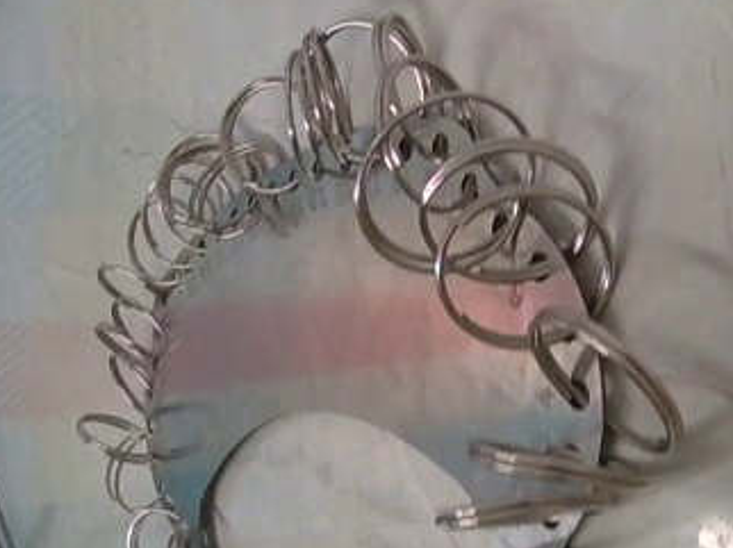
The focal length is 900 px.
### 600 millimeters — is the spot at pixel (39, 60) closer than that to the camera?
Yes.

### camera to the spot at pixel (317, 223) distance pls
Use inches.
7.0 inches.

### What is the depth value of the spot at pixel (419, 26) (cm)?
14.9 centimeters.

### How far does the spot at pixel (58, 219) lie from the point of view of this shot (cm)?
35.7 centimeters.

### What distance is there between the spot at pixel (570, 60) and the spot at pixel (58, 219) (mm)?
278 millimeters.

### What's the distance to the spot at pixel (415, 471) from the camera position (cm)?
15.2 centimeters.

